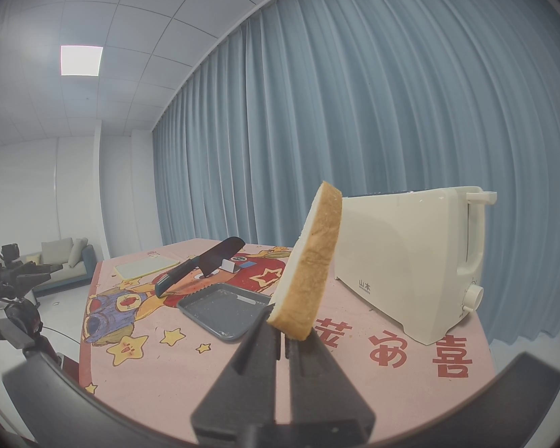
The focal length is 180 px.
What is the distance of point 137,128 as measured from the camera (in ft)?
9.153

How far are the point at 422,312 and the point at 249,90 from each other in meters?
1.597

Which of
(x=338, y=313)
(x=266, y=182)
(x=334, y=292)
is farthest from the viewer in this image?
(x=266, y=182)

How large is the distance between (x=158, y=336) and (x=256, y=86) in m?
1.553

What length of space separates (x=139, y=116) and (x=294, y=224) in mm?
3634

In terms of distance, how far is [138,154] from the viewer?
291.0 cm

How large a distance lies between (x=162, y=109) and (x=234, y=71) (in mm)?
2198

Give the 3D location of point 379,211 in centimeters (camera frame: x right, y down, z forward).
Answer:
(11.9, -1.4, 19.1)

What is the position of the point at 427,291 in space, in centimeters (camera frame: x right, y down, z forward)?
(14.3, 6.7, 13.1)

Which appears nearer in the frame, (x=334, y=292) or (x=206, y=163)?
(x=334, y=292)

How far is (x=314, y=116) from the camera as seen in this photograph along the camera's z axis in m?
0.918

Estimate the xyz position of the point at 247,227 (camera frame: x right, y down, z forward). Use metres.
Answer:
(-0.273, 0.032, 1.445)

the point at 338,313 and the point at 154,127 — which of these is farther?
the point at 154,127

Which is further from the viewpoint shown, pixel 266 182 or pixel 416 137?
pixel 266 182

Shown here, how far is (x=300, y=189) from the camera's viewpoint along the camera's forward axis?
108.7 centimetres

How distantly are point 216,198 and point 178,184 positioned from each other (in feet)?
3.541

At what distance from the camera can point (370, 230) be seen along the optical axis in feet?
0.687

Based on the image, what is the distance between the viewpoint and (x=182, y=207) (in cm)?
230.6

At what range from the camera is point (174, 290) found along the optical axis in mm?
337

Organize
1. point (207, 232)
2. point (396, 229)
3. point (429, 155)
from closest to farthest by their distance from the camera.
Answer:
point (396, 229) < point (429, 155) < point (207, 232)

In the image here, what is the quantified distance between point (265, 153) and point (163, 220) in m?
2.867

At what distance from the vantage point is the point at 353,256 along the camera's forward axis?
0.821 ft

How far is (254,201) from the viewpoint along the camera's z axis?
1.292m
